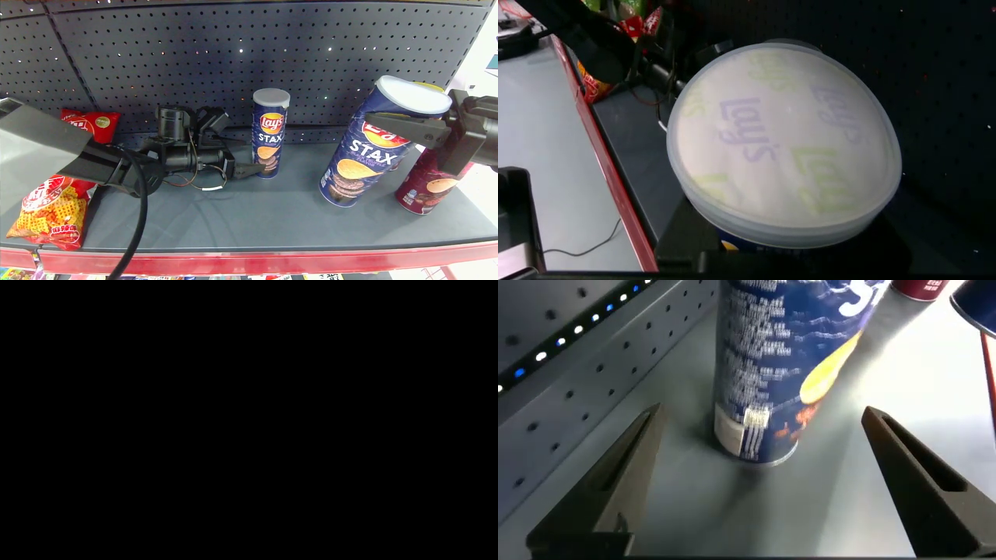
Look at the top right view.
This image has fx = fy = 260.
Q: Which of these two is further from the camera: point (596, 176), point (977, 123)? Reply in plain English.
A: point (596, 176)
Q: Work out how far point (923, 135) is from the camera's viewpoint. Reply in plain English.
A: I'd say 30.6 centimetres.
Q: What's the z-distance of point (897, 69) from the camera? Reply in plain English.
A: Roughly 30.1 centimetres from the viewpoint.
